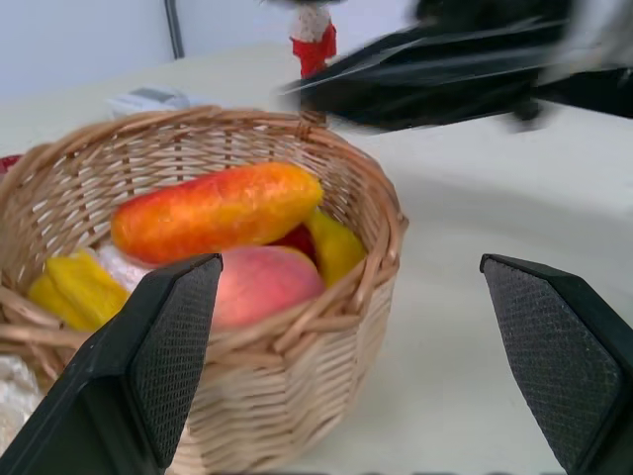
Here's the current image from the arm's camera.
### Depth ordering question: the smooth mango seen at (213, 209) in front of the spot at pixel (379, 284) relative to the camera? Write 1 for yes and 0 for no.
0

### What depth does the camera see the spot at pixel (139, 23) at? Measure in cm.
Approx. 83.6 centimetres

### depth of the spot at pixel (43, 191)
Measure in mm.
Approx. 210 millimetres

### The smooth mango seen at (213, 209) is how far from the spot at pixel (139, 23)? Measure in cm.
Approx. 84.7 centimetres

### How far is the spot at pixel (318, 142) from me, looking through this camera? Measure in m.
Approx. 0.244 metres

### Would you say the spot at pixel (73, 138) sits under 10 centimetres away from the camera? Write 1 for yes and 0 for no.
0

